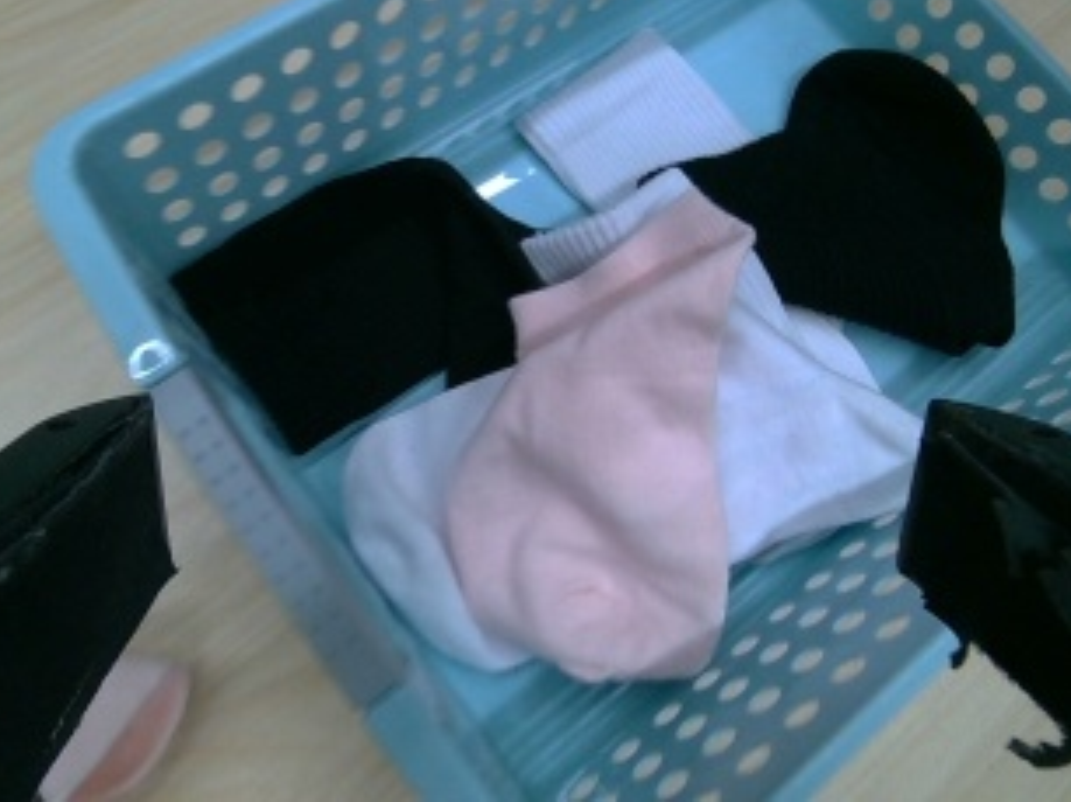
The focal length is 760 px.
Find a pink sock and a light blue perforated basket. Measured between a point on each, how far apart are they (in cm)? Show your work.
Pink sock: pixel (582, 495), depth ≈ 20.8 cm
Light blue perforated basket: pixel (397, 68), depth ≈ 22.7 cm
Difference across the image ≈ 13.6 cm
Depth difference = 22.7 - 20.8 = 1.9 cm
Straight-line distance = sqrt(difference across the image^2 + depth difference^2) = sqrt(13.6^2 + 1.9^2) = 13.7 cm
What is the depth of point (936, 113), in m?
0.274
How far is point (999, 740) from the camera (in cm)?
24.0
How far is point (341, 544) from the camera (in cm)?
22.5
